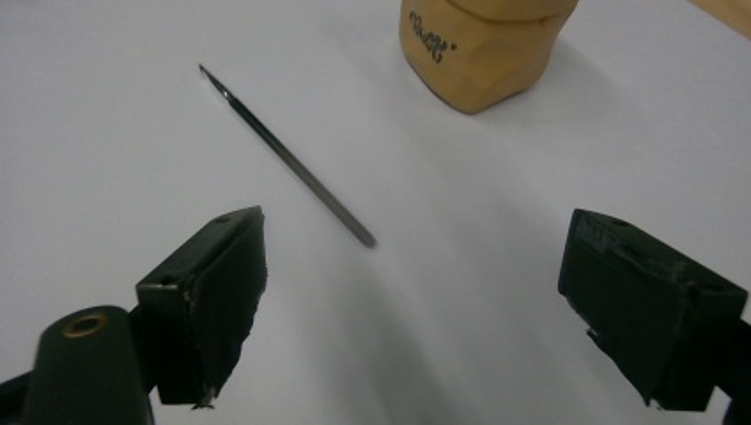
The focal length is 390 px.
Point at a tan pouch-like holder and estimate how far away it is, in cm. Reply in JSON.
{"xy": [475, 41], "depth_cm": 17.1}
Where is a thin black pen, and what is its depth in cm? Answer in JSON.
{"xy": [280, 149], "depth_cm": 19.8}
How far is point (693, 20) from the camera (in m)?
0.25
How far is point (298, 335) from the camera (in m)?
0.16
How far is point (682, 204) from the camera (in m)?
0.19
